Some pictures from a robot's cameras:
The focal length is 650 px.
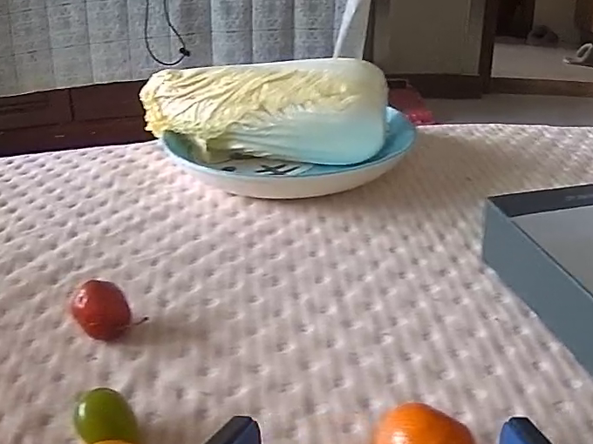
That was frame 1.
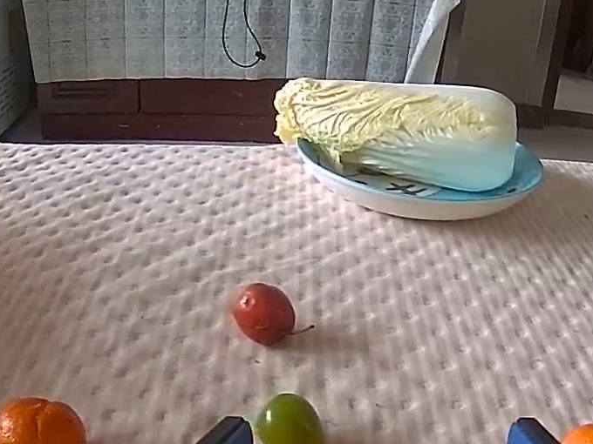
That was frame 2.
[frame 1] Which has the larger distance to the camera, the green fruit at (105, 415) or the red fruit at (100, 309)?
the red fruit
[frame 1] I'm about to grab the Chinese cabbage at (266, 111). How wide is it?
~2.9 inches
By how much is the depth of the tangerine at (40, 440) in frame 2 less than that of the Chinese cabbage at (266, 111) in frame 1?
9.6 inches
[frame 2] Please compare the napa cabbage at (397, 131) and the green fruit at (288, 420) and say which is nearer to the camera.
the green fruit
